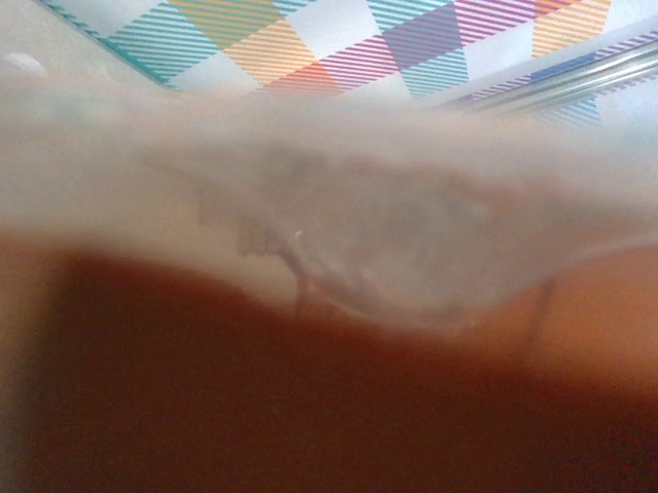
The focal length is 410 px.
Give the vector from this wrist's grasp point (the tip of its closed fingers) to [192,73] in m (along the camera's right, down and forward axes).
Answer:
(-0.167, -0.258, 0.419)

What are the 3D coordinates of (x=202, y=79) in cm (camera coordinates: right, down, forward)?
(-15.8, -22.0, 52.5)

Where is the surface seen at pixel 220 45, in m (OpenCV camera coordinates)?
(-0.122, -0.240, 0.475)

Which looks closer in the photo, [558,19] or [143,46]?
[143,46]

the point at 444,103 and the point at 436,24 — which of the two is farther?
the point at 444,103

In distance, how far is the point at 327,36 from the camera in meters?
0.487

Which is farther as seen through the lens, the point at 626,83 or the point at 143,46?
the point at 626,83

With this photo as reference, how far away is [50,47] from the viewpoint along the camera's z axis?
362 millimetres

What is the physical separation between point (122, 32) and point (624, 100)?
69.6 cm

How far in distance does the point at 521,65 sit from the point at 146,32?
1.698 ft

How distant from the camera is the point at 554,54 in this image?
58.3cm

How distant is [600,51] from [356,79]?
36.3 cm

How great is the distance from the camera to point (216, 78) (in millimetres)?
527

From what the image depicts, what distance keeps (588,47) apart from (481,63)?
15.6 centimetres

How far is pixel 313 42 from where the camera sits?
493 millimetres

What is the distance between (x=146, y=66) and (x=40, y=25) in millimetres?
135

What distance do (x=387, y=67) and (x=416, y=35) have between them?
0.208 ft

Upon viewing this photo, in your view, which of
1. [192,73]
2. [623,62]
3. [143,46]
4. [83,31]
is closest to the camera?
[83,31]

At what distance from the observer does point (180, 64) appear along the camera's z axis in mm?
492

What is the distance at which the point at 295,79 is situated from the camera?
21.99 inches

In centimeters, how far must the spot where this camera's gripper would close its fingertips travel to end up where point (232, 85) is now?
53.8

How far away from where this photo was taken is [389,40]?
0.510 m

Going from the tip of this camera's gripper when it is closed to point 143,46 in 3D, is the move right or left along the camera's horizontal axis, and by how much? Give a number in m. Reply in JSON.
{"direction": "left", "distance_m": 0.206}

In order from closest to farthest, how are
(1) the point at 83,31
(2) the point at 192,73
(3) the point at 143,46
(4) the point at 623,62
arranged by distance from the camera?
(1) the point at 83,31, (3) the point at 143,46, (2) the point at 192,73, (4) the point at 623,62

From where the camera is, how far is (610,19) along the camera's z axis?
525 millimetres

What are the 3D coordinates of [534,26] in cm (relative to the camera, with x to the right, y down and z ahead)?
(27.4, -28.8, 51.9)
